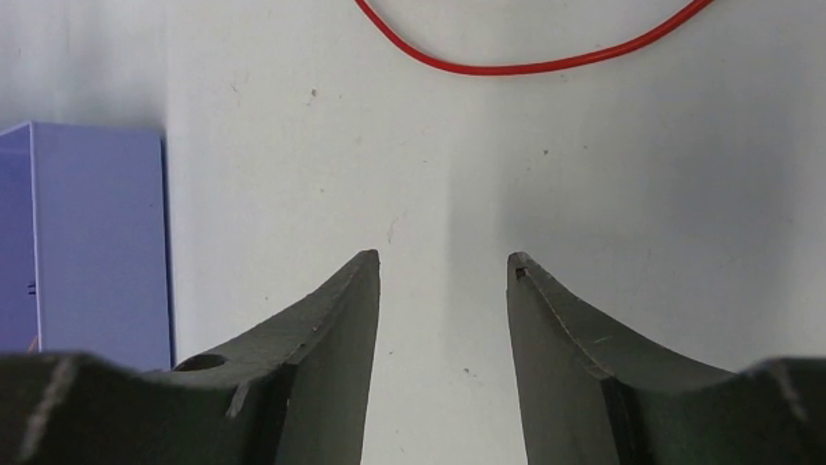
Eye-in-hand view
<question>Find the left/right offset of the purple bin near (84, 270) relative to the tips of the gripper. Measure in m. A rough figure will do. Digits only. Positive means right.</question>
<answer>-0.21</answer>
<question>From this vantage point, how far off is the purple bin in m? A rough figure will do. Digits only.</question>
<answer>0.31</answer>
